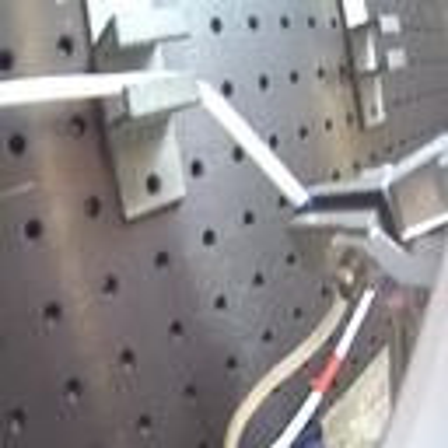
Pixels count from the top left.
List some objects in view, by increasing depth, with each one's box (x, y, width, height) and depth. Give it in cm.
1. metal bracket: [88, 0, 112, 220], 11.3 cm
2. metal bracket: [340, 0, 66, 130], 22.5 cm

